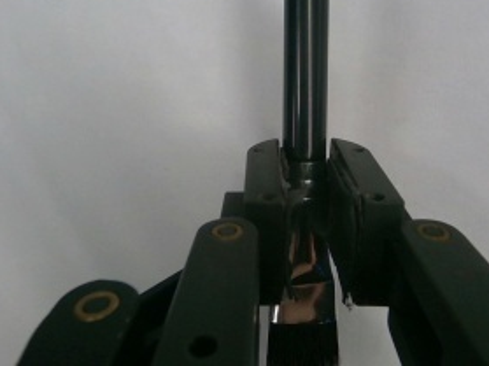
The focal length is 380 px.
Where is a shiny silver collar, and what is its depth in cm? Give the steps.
Position in the image: (305, 303)
Edge pixels: (302, 186), (302, 323)
Apparent size = 323 - 186 = 137 px
Actual size ≈ 3.1 cm
Depth = focal length × actual size / apparent size = 380 × 3.1 / 137 = 8.6 cm
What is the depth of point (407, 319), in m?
0.068
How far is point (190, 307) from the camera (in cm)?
5.3
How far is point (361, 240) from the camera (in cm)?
7.6
